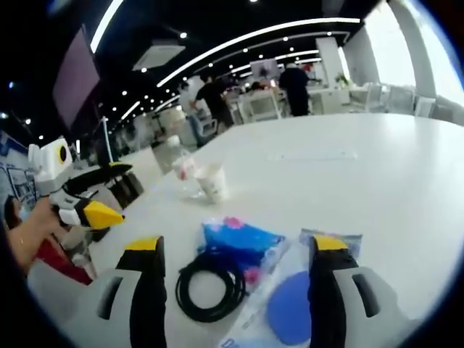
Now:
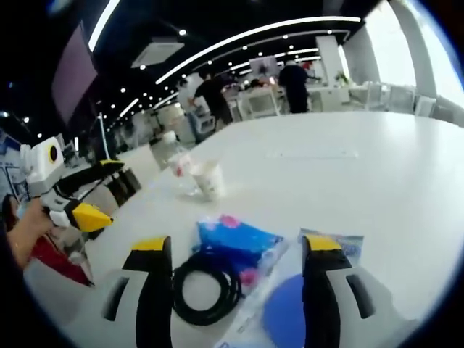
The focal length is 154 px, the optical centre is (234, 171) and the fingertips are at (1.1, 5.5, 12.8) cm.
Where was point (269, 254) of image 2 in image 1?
[272, 253]
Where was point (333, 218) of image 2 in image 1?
[333, 218]
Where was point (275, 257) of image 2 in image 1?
[278, 256]
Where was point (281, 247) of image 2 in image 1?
[283, 246]
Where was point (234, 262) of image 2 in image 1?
[238, 262]
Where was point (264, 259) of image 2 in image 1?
[267, 258]
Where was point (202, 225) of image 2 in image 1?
[207, 227]
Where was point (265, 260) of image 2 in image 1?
[268, 259]
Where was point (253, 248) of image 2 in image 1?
[256, 247]
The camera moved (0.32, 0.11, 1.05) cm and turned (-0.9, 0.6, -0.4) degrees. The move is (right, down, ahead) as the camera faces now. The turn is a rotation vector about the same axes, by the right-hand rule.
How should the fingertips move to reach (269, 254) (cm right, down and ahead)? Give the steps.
Match in image 1: (272, 253)
Lens distortion: too large to triangulate
Depth ~ 16.4 cm
Right of the camera ~ 4.2 cm
Down from the camera ~ 10.2 cm
Offset = (right, down, depth) - fingertips = (4.2, 10.2, 16.4) - (1.1, 5.5, 12.8) = (3.1, 4.7, 3.6) cm
Between the fingers? no
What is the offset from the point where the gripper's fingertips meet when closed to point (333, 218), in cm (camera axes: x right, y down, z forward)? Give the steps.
Match in image 1: (333, 218)
Lens distortion: too large to triangulate
Depth ~ 20.8 cm
Right of the camera ~ 16.4 cm
Down from the camera ~ 7.9 cm
Offset = (right, down, depth) - fingertips = (16.4, 7.9, 20.8) - (1.1, 5.5, 12.8) = (15.3, 2.4, 8.0) cm
Between the fingers? no
